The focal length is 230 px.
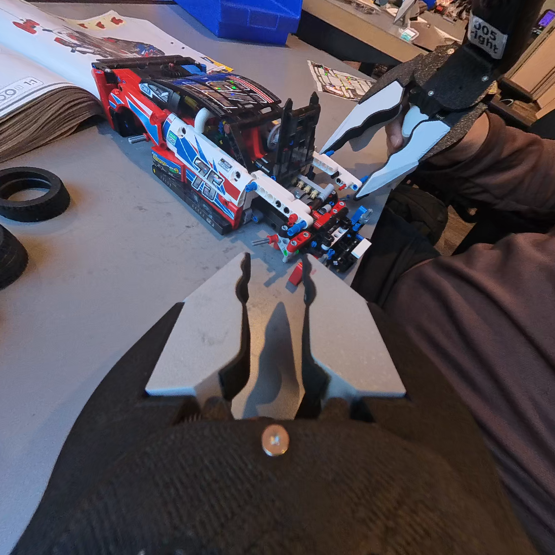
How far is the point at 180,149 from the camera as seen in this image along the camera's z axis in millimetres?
194

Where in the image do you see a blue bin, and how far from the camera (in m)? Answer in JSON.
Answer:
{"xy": [255, 18], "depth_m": 0.460}

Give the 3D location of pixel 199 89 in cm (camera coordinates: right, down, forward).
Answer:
(-6.0, -14.6, 18.1)

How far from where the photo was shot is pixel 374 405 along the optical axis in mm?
60

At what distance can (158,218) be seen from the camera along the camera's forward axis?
0.19m

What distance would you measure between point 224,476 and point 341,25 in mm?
842

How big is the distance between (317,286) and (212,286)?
0.152 ft

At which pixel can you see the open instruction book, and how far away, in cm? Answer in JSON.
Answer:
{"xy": [45, 75], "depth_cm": 19.8}

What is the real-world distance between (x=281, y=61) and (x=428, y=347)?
0.59 metres

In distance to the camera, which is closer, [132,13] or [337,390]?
[337,390]

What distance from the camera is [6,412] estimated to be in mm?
110

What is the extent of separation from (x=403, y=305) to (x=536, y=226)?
294 millimetres

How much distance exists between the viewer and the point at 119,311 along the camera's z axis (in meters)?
0.15

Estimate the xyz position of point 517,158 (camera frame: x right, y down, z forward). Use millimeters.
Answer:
(316, -157, 306)

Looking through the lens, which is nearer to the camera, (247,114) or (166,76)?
(247,114)

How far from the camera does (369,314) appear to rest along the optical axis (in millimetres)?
88

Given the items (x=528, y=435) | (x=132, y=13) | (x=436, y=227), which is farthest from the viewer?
(x=436, y=227)

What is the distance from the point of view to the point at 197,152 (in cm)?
18.6

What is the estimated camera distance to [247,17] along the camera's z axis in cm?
45.1

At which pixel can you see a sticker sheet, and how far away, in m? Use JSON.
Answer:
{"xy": [339, 79], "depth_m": 0.509}
